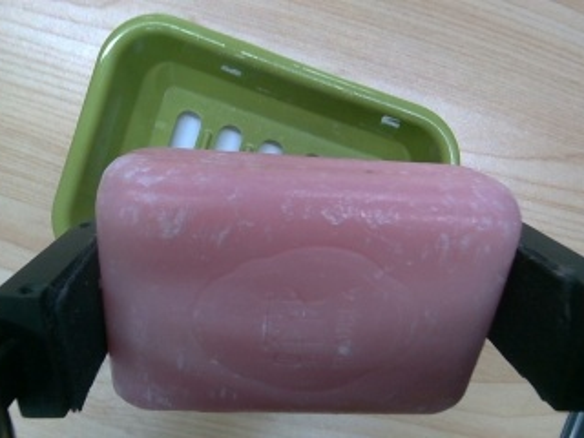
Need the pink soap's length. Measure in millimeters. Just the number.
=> 73
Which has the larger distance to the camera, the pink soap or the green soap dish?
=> green soap dish
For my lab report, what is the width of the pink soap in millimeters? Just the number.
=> 48
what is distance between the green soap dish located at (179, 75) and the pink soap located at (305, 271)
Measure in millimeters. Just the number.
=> 115
